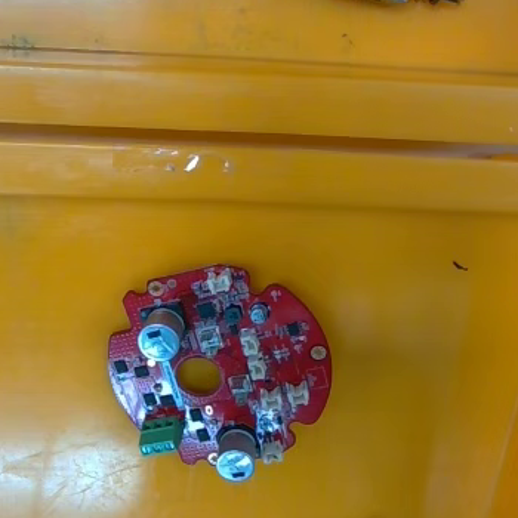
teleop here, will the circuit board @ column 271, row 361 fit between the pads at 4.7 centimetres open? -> No
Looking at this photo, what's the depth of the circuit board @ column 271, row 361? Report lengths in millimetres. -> 234 millimetres
